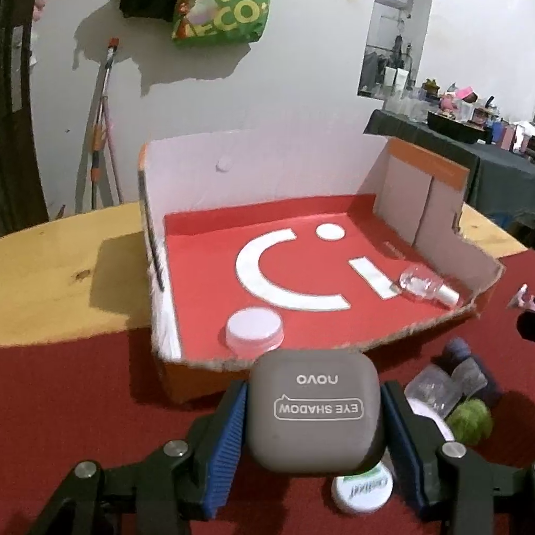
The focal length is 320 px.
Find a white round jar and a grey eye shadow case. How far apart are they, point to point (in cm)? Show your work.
White round jar: pixel (255, 329), depth ≈ 20.9 cm
Grey eye shadow case: pixel (313, 418), depth ≈ 10.2 cm
Gap across the image ≈ 4.4 cm
Depth gap = 20.9 − 10.2 = 10.7 cm
Total distance = √(gap across the image² + depth gap²) = √(4.4² + 10.7²) = 11.6 cm
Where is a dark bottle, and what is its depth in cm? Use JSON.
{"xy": [467, 363], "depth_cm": 20.5}
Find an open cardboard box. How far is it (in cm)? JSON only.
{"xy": [188, 378], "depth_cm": 16.3}
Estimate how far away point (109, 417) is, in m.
0.16
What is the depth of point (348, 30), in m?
0.95
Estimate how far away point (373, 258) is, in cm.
32.6
